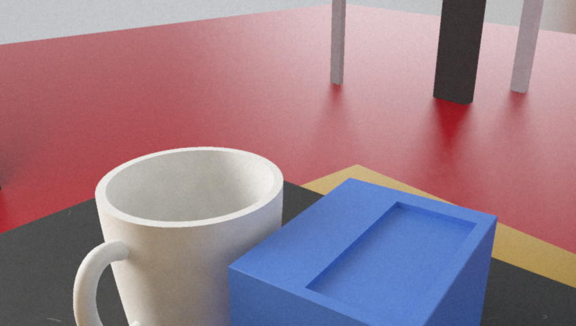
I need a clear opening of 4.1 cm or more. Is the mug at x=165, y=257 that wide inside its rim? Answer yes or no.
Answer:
yes
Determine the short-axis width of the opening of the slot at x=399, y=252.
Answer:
about 4.3 cm
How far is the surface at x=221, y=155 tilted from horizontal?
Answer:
about 88 degrees
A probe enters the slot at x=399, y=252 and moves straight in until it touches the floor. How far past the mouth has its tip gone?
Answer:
about 0.4 cm
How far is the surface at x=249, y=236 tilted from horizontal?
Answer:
about 87 degrees
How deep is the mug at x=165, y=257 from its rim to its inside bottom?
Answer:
about 8.3 cm
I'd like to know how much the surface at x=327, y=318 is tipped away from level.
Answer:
about 90 degrees
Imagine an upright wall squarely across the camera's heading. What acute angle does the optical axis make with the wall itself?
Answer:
about 67 degrees
